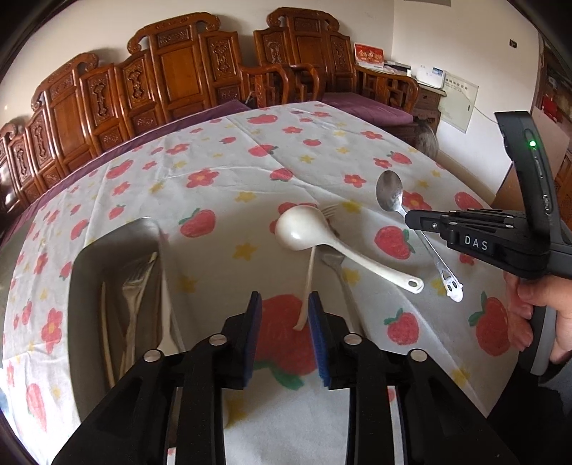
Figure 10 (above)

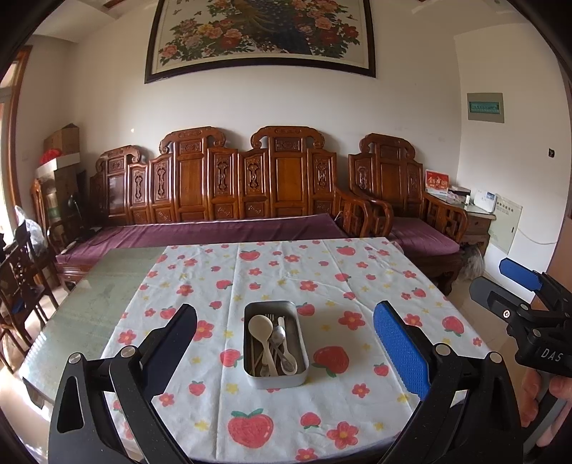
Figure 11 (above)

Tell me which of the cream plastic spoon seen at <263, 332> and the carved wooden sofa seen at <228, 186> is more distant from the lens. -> The carved wooden sofa
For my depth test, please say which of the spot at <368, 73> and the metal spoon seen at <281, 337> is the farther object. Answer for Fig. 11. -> The spot at <368, 73>
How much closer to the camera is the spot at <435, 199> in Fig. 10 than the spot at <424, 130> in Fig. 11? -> 1166 mm
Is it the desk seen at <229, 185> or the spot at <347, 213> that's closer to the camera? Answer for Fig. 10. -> The spot at <347, 213>
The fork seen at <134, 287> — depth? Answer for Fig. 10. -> Approx. 193 mm
